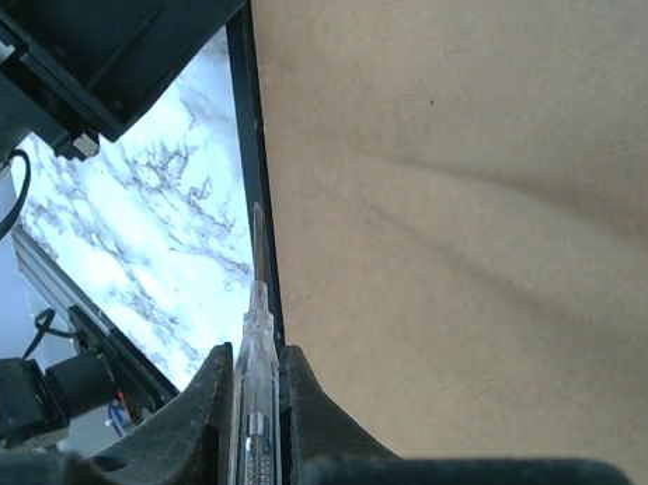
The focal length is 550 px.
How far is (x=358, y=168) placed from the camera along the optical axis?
235mm

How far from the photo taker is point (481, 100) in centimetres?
18.8

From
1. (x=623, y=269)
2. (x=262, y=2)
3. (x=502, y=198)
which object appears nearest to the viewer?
(x=623, y=269)

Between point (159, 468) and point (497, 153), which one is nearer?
point (159, 468)

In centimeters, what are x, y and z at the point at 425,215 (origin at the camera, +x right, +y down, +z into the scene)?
(3.9, -1.0, 21.7)

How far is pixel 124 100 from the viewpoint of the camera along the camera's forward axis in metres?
0.235

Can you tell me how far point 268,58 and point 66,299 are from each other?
49.5cm

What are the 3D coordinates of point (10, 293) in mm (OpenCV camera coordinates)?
(-457, 74, 764)

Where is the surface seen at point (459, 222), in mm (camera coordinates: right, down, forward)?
(49, -7, 207)

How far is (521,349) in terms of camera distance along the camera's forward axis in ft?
0.667

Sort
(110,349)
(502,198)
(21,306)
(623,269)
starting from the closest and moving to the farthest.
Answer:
(623,269) → (502,198) → (110,349) → (21,306)

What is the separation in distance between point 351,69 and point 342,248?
0.078m

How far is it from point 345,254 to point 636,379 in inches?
4.88

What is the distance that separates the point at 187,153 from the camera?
0.346 metres

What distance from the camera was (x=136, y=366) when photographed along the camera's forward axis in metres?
0.521

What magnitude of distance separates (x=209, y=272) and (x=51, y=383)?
26.7 cm

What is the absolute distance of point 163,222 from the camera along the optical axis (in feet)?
1.304

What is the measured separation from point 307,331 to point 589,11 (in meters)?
0.190

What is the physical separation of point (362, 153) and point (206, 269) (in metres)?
0.178

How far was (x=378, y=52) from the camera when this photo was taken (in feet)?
0.696

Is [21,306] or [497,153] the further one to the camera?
[21,306]

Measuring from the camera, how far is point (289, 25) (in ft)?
0.788
